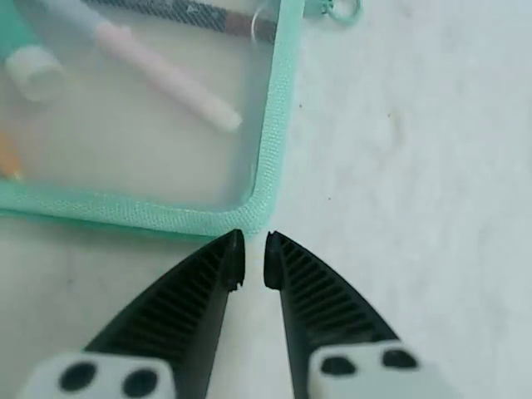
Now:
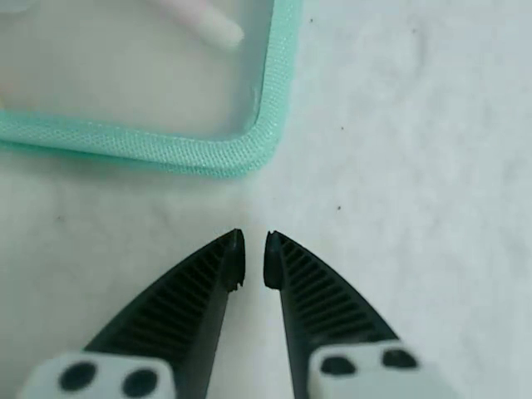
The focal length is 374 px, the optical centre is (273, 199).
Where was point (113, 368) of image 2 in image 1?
on the gripper
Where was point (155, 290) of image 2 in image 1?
on the gripper
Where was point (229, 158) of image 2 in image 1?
[227, 226]
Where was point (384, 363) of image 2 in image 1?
on the gripper
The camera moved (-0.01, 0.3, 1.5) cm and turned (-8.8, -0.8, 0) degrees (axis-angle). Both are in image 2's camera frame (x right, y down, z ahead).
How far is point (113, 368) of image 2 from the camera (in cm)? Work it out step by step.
Match in image 1: it moves with the camera, so can't triangulate
Estimated depth ~ 7.6 cm
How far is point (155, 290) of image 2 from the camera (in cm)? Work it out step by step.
Match in image 1: it moves with the camera, so can't triangulate
Estimated depth ~ 10.4 cm
